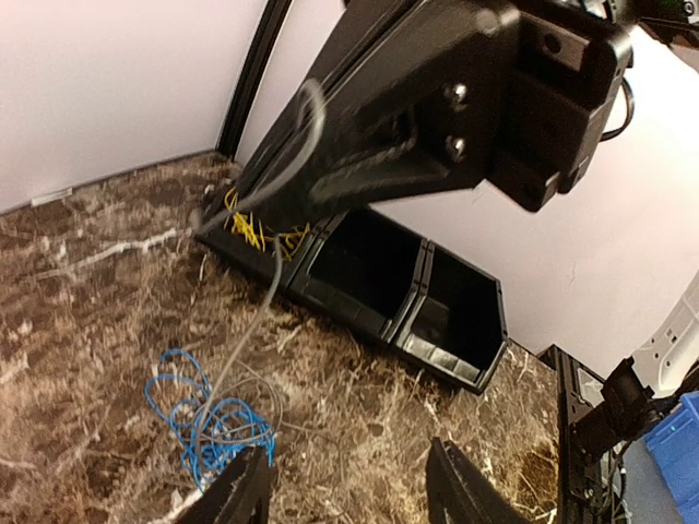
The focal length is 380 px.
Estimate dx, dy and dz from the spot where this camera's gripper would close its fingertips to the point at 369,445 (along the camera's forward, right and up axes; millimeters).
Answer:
(215, 24, -109)

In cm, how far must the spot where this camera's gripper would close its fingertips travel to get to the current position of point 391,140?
9.5

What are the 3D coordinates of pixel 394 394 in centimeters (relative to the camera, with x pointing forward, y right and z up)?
(36.8, 5.6, -13.5)

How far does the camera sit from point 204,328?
33.8cm

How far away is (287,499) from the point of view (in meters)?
0.24

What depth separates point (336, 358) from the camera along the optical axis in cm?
37.8

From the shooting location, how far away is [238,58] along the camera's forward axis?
23.05 inches

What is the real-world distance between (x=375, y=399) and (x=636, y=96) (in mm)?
554

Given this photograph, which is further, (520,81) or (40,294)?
(40,294)

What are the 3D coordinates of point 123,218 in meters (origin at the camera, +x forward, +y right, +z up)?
(0.402, -0.263, 0.054)

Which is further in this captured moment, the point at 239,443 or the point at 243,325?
the point at 243,325

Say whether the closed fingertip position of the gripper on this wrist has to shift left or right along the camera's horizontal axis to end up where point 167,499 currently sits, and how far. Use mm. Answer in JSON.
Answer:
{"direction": "left", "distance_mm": 121}

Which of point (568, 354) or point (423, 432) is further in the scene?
point (568, 354)

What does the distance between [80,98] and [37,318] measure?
0.935ft

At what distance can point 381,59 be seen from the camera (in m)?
0.08

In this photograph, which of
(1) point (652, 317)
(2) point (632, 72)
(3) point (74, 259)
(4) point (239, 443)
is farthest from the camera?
(1) point (652, 317)

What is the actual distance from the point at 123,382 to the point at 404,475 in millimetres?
252

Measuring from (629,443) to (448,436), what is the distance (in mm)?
243

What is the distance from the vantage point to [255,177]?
0.09 m

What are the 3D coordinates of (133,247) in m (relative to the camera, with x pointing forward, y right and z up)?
(0.375, -0.230, 0.018)

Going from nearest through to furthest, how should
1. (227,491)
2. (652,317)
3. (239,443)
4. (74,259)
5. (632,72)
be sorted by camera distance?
1. (227,491)
2. (239,443)
3. (74,259)
4. (632,72)
5. (652,317)

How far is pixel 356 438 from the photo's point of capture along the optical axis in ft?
1.01

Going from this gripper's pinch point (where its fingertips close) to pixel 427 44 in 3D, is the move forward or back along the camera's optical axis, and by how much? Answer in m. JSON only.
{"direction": "back", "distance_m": 0.018}

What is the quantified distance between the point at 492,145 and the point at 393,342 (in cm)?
29.5

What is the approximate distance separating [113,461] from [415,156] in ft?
0.88

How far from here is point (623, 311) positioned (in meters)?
0.51

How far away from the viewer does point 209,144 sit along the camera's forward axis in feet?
2.21
